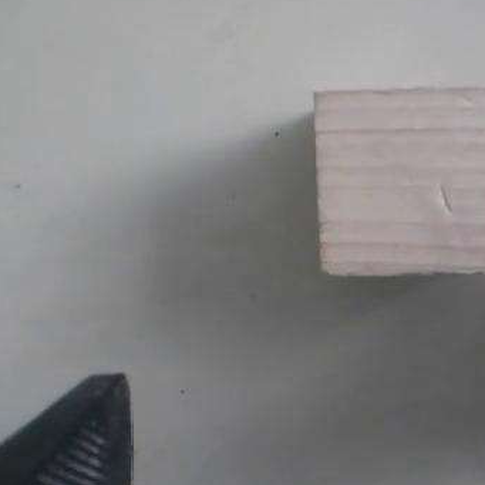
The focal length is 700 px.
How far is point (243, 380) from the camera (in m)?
0.238
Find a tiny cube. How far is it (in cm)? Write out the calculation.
Position in the image: (411, 161)
Endpoints: (411, 90), (416, 272)
Size in the image = sqrt((416 - 411)**2 + (272 - 90)**2) = 182 px
Actual size ~ 4.7 cm
Distance from the camera = focal length * actual size / size in the image = 700 * 4.7 / 182 = 18.1 cm
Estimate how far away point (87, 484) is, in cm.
9.9
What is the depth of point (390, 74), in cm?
22.7
